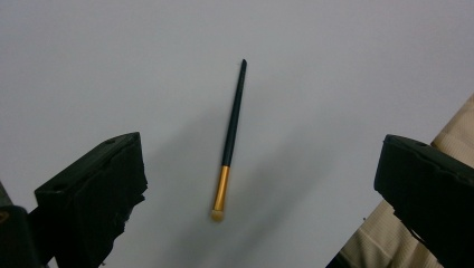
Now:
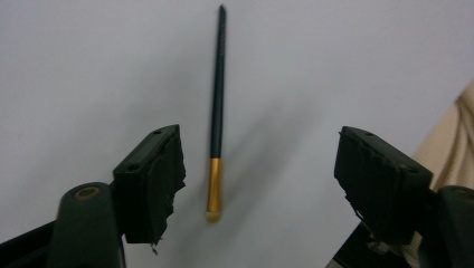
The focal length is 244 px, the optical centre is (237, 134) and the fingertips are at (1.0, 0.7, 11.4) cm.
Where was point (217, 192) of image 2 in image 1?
[223, 193]
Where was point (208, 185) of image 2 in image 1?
[216, 188]
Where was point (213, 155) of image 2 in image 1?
[224, 163]
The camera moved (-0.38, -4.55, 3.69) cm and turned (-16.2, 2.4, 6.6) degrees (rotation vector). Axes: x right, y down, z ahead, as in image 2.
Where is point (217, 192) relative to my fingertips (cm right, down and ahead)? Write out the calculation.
In image 1: (223, 193)
Lens distortion: small
Corrected for the turn = (223, 193) rotated by (16.2, -2.4, -6.6) degrees = (216, 125)
Parallax in y = 125 - 192 = -67 px
Pixels from centre = 125 - 134 = -9 px
Depth = (focal length * move down - pixels from centre * move ahead) / parallax = (244 * (-4.55) - (-9) * 3.69) / (-67) = (-1110.2 - (-33.21)) / (-67) = -1076.99 / (-67) = 16.1 cm
Right of the camera = (x - centre x) * depth / focal length = (217 - 237) * 16.1 / 244 = -1.3 cm
Down from the camera = (y - centre y) * depth / focal length = (192 - 134) * 16.1 / 244 = 3.8 cm
Offset = (right, down, depth) - fingertips = (-1.3, 3.8, 16.1) - (1.0, 0.7, 11.4) = (-2.3, 3.1, 4.7) cm
Between the fingers? no
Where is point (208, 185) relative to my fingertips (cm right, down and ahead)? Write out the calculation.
In image 1: (216, 188)
Lens distortion: small
Corrected for the turn = (216, 188) rotated by (16.2, -2.4, -6.6) degrees = (209, 121)
Parallax in y = 121 - 185 = -64 px
Pixels from centre = 121 - 134 = -13 px
Depth = (focal length * move down - pixels from centre * move ahead) / parallax = (244 * (-4.55) - (-13) * 3.69) / (-64) = (-1110.2 - (-47.97)) / (-64) = -1062.23 / (-64) = 16.6 cm
Right of the camera = (x - centre x) * depth / focal length = (208 - 237) * 16.6 / 244 = -2.0 cm
Down from the camera = (y - centre y) * depth / focal length = (185 - 134) * 16.6 / 244 = 3.5 cm
Offset = (right, down, depth) - fingertips = (-2.0, 3.5, 16.6) - (1.0, 0.7, 11.4) = (-3.0, 2.8, 5.2) cm
Between the fingers? no
